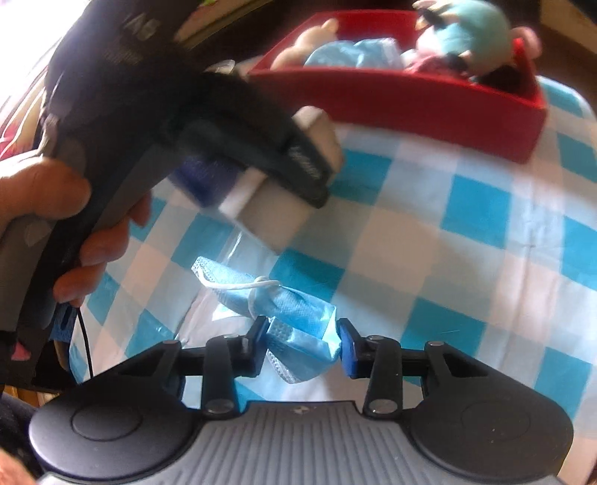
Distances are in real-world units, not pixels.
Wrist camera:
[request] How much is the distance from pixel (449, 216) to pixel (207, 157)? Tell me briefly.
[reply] ~0.167 meters
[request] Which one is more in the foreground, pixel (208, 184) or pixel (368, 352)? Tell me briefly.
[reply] It's pixel (368, 352).
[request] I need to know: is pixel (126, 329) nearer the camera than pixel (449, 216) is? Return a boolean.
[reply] false
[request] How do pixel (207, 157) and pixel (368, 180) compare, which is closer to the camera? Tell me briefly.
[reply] Pixel (207, 157), by the look of it.
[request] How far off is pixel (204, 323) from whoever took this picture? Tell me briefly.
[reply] Close to 0.210 meters.
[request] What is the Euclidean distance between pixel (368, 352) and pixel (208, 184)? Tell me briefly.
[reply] That's roughly 0.200 meters.
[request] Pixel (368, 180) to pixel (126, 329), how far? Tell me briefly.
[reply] It comes to 0.267 meters.
